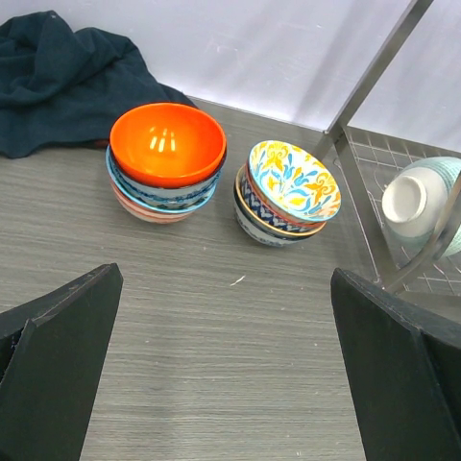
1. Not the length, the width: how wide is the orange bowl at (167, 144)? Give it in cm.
Approximately 11.2 cm
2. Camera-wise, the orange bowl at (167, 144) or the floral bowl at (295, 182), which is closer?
The orange bowl
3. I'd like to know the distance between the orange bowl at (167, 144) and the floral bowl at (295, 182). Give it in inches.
Approximately 6.8 in
